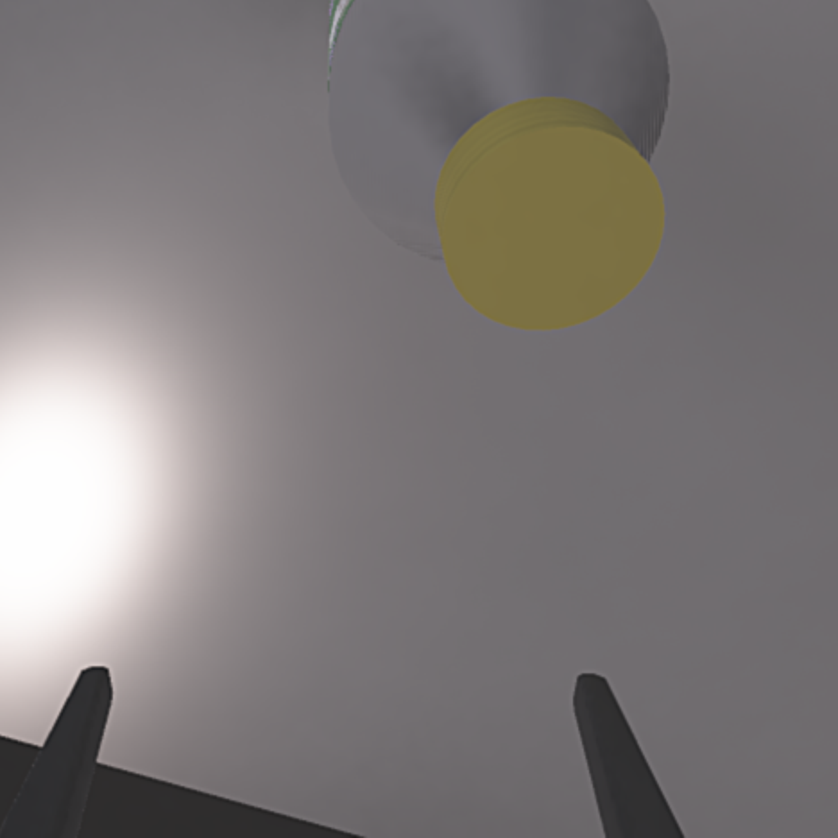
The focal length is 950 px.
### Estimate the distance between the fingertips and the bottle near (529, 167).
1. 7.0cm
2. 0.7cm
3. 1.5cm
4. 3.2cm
1

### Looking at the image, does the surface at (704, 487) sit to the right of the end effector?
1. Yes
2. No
1

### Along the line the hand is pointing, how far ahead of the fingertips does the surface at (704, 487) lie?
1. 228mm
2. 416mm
1

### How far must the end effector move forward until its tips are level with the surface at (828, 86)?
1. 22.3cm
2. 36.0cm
1

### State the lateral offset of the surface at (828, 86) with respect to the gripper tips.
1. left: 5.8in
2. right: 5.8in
2

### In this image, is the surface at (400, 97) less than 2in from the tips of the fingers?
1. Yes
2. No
2

